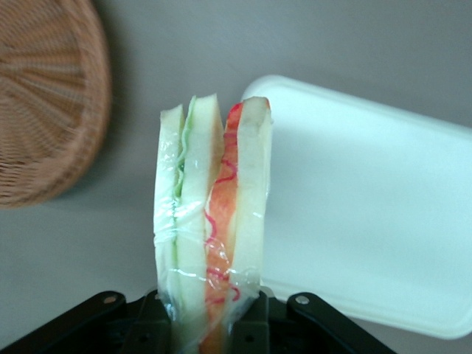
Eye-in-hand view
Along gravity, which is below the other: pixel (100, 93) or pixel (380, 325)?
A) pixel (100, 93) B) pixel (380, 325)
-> B
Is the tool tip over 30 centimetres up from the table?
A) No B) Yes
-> A
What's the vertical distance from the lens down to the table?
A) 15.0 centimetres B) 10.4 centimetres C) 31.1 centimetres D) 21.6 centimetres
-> C
